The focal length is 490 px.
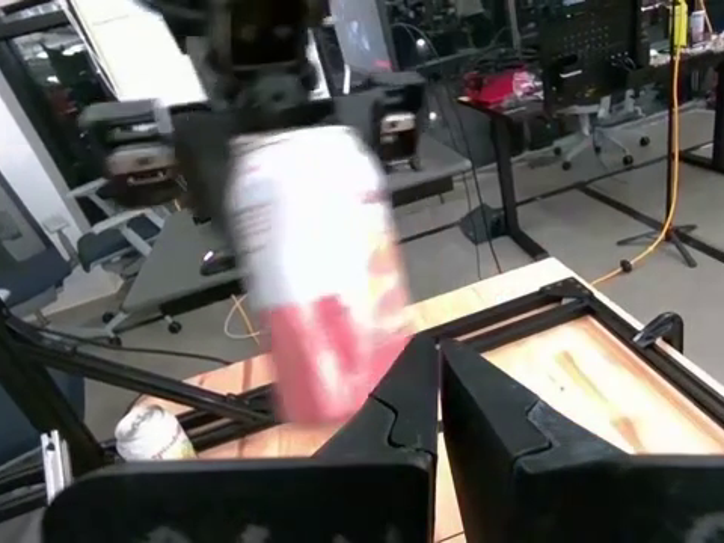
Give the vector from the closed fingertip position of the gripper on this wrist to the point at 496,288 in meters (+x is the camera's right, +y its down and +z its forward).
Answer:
(0.212, 0.011, 0.714)

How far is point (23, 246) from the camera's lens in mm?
2757

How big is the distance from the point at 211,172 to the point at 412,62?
3.491m

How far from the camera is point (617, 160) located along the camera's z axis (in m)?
3.327

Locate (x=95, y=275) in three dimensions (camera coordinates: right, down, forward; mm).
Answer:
(-1492, 22, 2865)

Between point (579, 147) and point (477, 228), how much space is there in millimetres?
1116

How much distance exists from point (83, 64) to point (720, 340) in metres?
3.743

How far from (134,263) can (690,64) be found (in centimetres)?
303.8

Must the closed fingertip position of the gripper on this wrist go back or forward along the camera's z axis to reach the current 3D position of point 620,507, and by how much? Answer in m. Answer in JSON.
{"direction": "back", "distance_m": 0.072}

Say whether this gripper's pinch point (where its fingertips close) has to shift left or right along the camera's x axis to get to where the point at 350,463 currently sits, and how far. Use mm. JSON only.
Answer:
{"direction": "left", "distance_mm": 20}

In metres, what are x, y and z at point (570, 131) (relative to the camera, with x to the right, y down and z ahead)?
(1.535, -1.025, 3.465)

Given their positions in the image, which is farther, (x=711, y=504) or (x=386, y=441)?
(x=386, y=441)

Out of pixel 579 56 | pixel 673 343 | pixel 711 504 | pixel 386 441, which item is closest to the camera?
pixel 711 504

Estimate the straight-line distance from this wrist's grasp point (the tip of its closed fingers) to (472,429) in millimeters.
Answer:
34

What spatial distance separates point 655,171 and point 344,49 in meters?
2.687

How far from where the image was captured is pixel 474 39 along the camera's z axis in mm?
3361

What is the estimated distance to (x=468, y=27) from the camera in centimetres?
333.8

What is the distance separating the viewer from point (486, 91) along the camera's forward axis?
8.291ft

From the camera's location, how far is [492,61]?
2.610 m

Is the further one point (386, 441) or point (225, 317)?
point (225, 317)

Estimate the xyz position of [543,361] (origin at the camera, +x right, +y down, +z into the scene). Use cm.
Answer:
(25.0, 12.3, 65.2)

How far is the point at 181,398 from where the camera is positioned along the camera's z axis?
65.5 cm

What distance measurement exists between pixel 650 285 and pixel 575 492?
7.867 ft

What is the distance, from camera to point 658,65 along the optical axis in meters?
2.148

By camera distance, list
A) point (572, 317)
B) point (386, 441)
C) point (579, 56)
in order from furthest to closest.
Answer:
point (579, 56), point (572, 317), point (386, 441)

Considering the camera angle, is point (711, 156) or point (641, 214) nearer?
point (641, 214)

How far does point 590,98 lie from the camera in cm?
213.5
